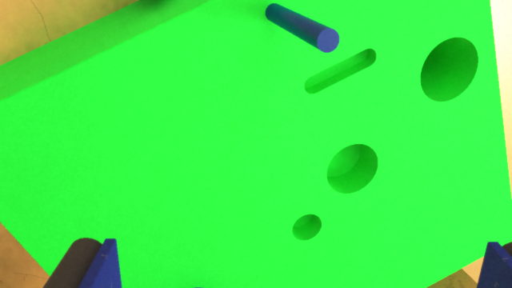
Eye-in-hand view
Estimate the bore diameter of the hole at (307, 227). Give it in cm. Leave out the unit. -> 1.5
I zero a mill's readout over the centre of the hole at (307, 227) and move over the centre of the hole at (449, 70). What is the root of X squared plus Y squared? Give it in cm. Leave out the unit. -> 9.7
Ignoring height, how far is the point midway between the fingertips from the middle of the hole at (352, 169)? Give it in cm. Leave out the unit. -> 7.6
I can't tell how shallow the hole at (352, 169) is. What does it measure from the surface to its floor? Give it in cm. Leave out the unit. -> 1.7
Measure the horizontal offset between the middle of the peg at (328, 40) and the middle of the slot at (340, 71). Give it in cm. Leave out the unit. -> 3.8
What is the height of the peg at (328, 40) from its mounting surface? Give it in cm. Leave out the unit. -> 4.9
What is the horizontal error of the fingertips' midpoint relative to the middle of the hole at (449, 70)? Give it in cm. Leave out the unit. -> 10.8
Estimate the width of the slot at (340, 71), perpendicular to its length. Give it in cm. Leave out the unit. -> 0.8
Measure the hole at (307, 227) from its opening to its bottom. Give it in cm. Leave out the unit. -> 1.1
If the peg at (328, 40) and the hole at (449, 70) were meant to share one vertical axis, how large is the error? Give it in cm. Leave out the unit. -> 8.7
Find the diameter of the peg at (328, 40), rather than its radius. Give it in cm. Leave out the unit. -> 0.7
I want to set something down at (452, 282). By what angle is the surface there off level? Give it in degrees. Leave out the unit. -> 90
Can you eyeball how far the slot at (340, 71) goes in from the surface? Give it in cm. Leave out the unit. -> 0.7
